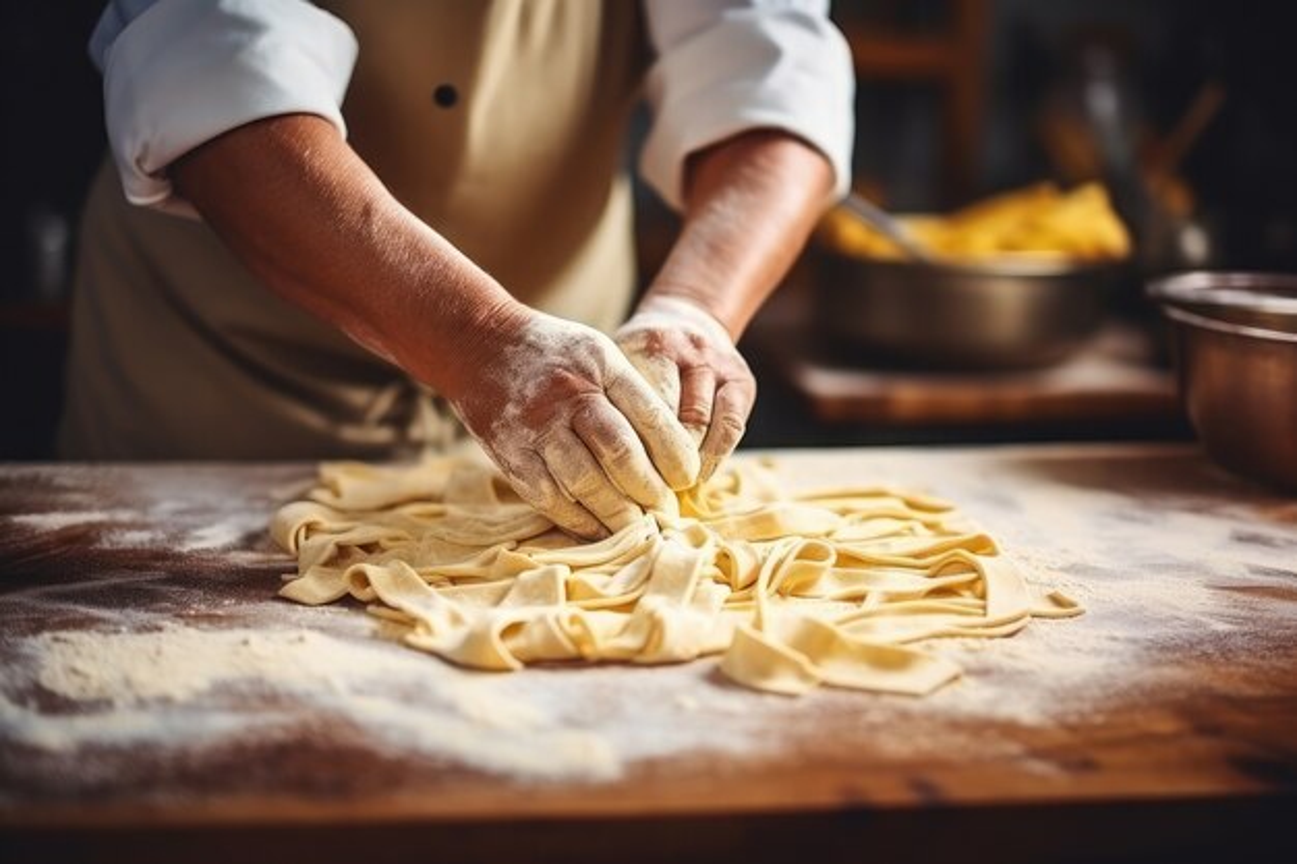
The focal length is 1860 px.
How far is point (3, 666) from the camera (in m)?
0.896
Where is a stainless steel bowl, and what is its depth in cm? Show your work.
Position in the image: (964, 309)
Endpoints: (817, 307), (1107, 309)
Apparent size = sqrt((1107 - 817)**2 + (309 - 307)**2) = 290 px
True size ~ 23.7 cm
Depth = focal length * true size / apparent size = 1860 * 23.7 / 290 = 152.0 cm
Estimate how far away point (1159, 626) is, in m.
0.957
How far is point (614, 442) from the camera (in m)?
0.983
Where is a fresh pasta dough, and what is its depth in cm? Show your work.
Position in the image: (664, 579)
Endpoints: (278, 541), (1080, 610)
Apparent size = sqrt((1080 - 278)**2 + (610 - 541)**2) = 805 px
True size ~ 42.5 cm
Depth = focal length * true size / apparent size = 1860 * 42.5 / 805 = 98.2 cm
